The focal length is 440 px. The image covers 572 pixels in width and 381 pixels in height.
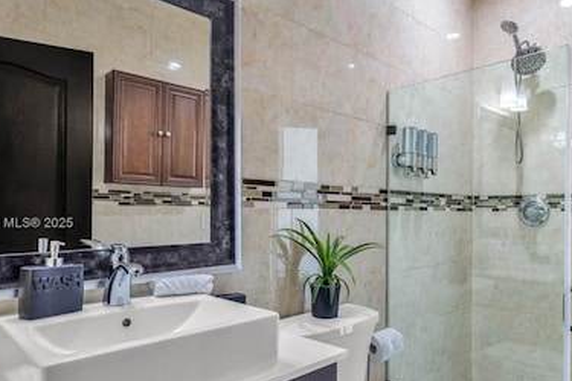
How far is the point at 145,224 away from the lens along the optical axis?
1385 millimetres

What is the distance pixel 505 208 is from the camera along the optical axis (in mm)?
2071

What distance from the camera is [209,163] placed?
1502mm

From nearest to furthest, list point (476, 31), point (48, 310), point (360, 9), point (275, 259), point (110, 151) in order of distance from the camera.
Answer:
point (48, 310) < point (110, 151) < point (275, 259) < point (360, 9) < point (476, 31)

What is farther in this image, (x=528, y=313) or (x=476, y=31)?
(x=476, y=31)

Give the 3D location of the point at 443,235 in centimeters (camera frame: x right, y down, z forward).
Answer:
(85, 24, 223)

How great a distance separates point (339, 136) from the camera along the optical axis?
74.7 inches

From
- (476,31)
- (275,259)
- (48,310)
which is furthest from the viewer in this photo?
(476,31)

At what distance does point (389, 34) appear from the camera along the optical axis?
2.18 metres

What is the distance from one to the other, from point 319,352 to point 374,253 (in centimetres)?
98

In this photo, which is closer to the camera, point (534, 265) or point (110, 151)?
point (110, 151)

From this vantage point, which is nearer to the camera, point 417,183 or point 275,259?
point 275,259

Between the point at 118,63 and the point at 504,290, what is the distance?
6.31 ft

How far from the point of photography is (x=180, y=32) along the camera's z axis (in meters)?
1.49

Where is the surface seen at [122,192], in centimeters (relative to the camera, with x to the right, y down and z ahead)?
(-45, 1, 135)

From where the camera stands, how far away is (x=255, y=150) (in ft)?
5.30

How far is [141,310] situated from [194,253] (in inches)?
11.0

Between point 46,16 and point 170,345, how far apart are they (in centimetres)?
92

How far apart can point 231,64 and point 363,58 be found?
74cm

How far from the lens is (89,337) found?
112 cm

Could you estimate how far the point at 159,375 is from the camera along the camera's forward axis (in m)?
0.87

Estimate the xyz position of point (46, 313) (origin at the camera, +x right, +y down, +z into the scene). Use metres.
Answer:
(-0.54, 0.29, 1.11)

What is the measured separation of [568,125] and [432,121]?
70 cm
